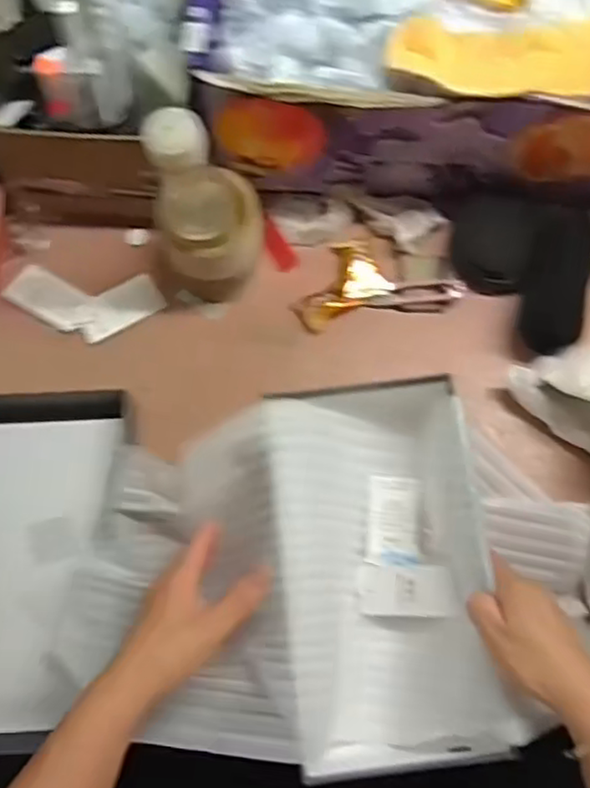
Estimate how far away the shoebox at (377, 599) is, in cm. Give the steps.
Edge pixels: (377, 386), (428, 767)
Real size: about 30.7 cm
Size in the image = sqrt((428 - 377)^2 + (767 - 386)^2) = 384 px
Focal length: about 670 px
Depth = focal length * real size / size in the image = 670 * 30.7 / 384 = 53.6 cm
